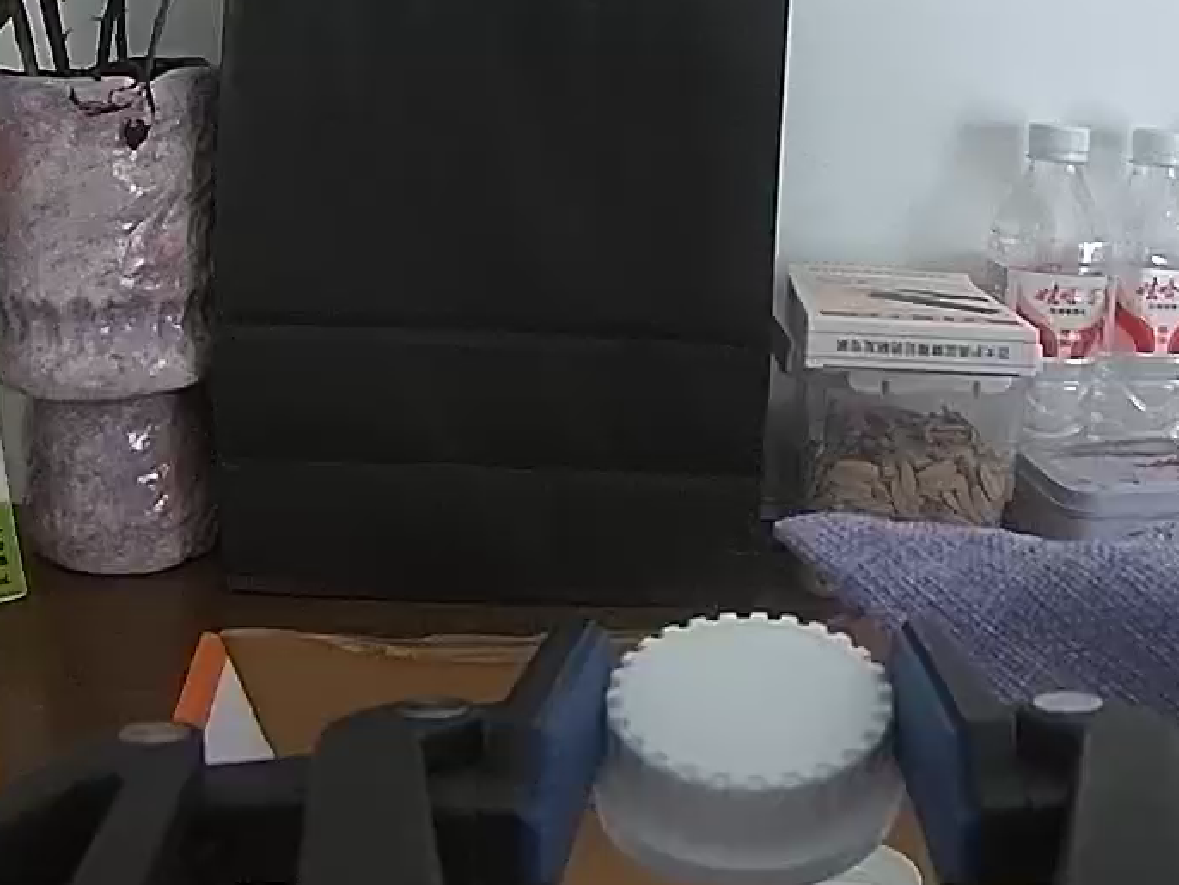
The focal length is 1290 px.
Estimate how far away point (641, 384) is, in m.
0.575
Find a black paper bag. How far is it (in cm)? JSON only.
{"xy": [499, 115], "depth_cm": 54.6}
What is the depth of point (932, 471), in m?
0.599
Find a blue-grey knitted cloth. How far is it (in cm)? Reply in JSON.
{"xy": [1128, 619], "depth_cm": 19.2}
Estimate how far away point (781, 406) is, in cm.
61.8
